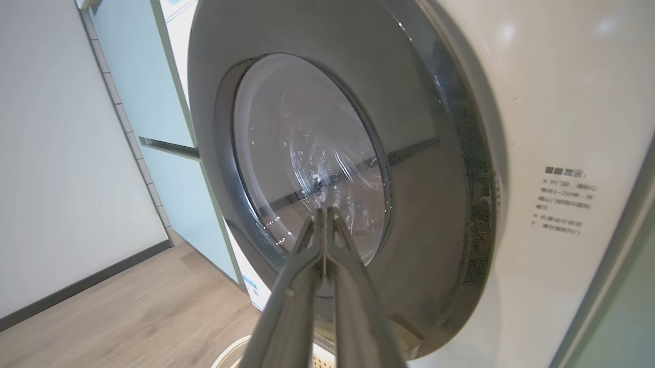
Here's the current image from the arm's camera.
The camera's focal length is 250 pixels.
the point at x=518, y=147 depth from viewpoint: 15cm
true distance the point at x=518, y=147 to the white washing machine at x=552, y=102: 3cm
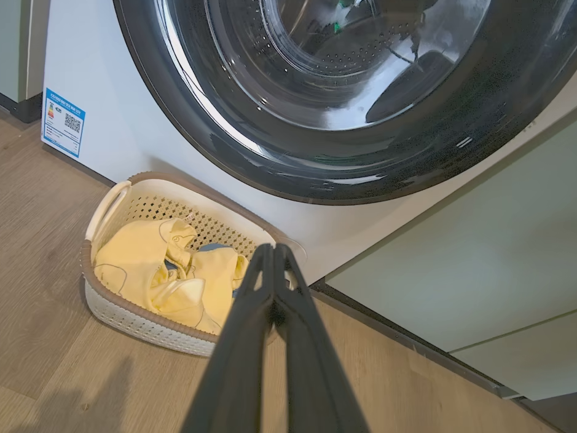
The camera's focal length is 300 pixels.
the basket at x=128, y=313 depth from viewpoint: 37cm
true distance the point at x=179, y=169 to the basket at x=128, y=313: 24cm
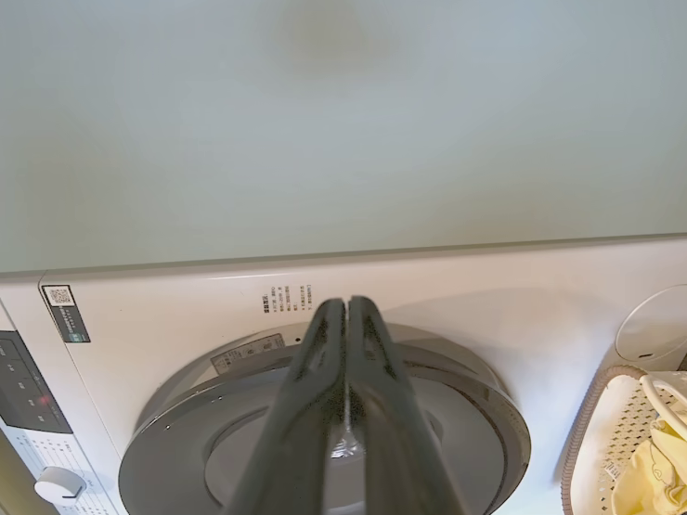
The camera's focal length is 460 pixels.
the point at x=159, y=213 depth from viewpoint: 36cm
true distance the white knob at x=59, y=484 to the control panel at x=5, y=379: 16cm
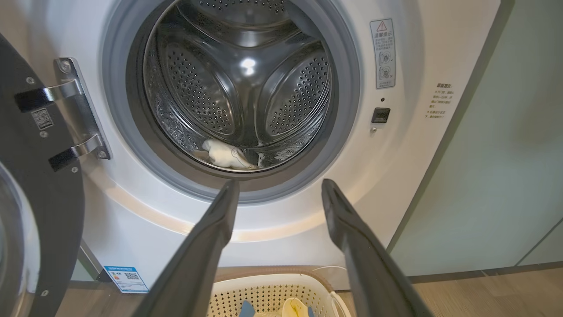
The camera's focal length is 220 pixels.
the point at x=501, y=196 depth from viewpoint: 37cm
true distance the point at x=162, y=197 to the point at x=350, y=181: 31cm
